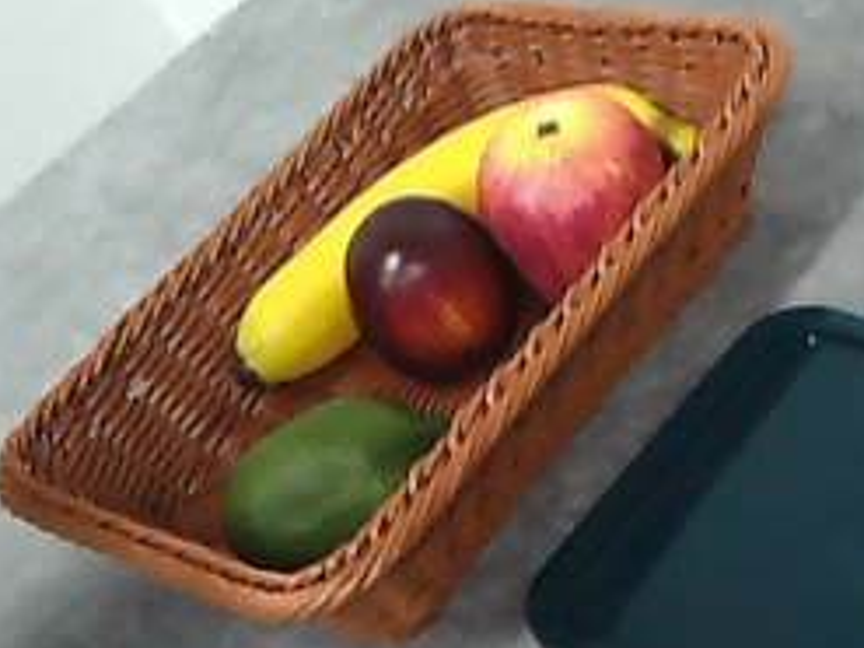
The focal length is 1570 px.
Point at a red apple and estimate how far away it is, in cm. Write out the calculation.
Location: (571, 183)
Endpoints: (497, 242), (630, 109)
Apparent size = √((630 - 497)² + (242 - 109)²) = 188 px
Physical size ≈ 6.7 cm
Depth = focal length · physical size / apparent size = 1570 · 6.7 / 188 = 56.0 cm
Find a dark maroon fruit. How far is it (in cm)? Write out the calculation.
Location: (432, 281)
Endpoints: (361, 327), (499, 251)
Apparent size = √((499 - 361)² + (327 - 251)²) = 158 px
Physical size ≈ 5.7 cm
Depth = focal length · physical size / apparent size = 1570 · 5.7 / 158 = 56.6 cm
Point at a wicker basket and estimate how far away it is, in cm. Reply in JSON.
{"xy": [138, 408], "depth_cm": 59.4}
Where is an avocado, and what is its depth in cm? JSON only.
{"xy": [327, 478], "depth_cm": 50.6}
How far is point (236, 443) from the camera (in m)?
0.610
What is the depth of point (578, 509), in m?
0.543
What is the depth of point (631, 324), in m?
0.560
